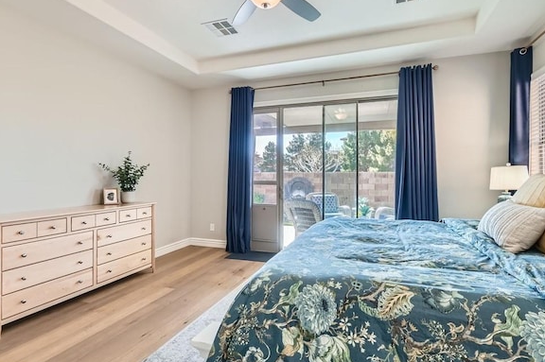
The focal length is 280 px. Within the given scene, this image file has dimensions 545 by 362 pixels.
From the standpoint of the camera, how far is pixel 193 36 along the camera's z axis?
11.5 ft

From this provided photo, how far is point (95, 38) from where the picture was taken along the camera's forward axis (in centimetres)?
318

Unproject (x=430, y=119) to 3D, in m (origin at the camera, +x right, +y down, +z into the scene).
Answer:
(2.06, -0.80, 3.63)

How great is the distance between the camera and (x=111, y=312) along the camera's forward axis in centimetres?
253

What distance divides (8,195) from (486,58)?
5.44 m

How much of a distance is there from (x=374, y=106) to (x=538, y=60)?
5.94 ft

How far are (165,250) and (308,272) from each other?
3.72 metres

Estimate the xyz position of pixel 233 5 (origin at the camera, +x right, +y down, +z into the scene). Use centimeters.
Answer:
(-40, -178, 286)

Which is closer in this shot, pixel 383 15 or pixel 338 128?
pixel 383 15

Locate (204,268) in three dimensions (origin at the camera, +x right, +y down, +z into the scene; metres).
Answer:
(-0.89, 1.16, 3.72)

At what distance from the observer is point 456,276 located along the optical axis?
48.5 inches

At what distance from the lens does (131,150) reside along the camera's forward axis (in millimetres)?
3877

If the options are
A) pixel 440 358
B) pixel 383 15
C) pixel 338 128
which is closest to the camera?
pixel 440 358

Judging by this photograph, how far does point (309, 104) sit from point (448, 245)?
10.4 ft

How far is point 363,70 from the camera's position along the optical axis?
13.2 feet

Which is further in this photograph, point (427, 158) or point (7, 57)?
point (427, 158)

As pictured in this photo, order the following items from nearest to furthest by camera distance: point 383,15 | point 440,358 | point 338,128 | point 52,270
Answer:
point 440,358 → point 52,270 → point 383,15 → point 338,128

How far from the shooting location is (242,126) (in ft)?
15.0

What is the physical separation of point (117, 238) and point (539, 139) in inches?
189

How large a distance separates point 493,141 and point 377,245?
2886 mm

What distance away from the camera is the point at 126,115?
3.80m

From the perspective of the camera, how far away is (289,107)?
4.54m

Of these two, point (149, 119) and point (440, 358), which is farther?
point (149, 119)
